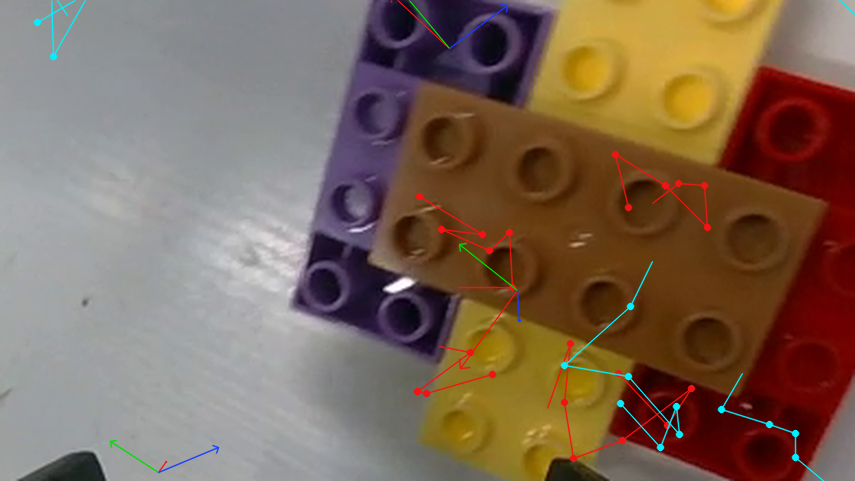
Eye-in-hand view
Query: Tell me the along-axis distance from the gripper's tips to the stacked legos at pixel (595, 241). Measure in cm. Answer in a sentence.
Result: The axial distance from the jaws to the stacked legos at pixel (595, 241) is 1.9 centimetres.
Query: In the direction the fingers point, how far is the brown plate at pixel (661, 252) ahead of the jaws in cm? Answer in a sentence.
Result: The remaining forward travel before the fingers are even with the brown plate at pixel (661, 252) is 1.5 centimetres.
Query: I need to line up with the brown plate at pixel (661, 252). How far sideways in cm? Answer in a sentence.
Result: To be in line with the brown plate at pixel (661, 252), the fingertips should slide 5.2 centimetres to the right.
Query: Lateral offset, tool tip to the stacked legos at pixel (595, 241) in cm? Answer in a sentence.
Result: The left/right gap between the gripper fingers and the stacked legos at pixel (595, 241) measures 4.3 centimetres to the right.
